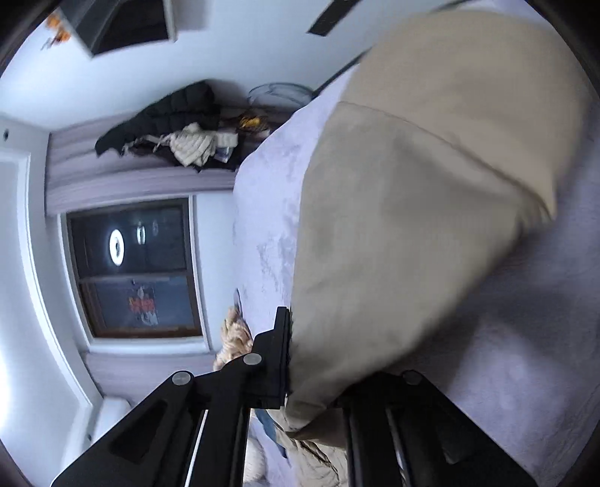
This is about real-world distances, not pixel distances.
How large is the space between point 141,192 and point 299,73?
1.404 meters

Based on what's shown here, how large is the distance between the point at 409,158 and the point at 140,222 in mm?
2153

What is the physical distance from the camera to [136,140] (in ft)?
4.021

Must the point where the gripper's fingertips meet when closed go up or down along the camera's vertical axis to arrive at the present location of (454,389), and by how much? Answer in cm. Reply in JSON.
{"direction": "down", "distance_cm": 4.6}

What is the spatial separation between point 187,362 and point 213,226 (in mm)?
1411

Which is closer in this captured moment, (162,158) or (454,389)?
(454,389)

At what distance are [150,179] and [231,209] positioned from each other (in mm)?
724

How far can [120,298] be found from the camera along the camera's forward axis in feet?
5.956

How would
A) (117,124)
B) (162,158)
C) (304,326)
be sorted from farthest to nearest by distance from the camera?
(162,158)
(117,124)
(304,326)

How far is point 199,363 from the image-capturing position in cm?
202.9

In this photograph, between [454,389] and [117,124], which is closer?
[454,389]

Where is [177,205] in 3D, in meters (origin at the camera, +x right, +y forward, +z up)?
(-1.000, 1.759, 0.421)

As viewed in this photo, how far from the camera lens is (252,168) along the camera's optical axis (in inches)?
22.92

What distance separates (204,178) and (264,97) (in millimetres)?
751

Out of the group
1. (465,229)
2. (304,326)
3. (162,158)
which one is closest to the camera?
(465,229)

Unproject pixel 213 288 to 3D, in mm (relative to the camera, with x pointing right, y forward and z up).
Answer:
(-717, 1927, -298)

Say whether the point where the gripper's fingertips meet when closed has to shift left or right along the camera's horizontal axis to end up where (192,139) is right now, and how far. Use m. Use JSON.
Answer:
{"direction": "left", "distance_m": 0.651}

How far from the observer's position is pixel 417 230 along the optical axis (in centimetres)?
8.0

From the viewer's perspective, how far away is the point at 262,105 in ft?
4.832

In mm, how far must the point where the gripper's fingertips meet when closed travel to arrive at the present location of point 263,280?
602

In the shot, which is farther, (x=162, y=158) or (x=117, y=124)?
(x=162, y=158)

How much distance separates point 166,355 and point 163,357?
0.157 ft

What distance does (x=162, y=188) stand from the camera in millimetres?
1464

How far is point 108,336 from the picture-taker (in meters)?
1.800

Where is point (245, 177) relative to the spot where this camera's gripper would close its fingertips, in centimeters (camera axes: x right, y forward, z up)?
(-16.6, 59.7, 29.3)

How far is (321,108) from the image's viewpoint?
21.5 cm

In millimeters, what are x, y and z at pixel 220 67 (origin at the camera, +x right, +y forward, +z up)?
(-436, 965, 1097)
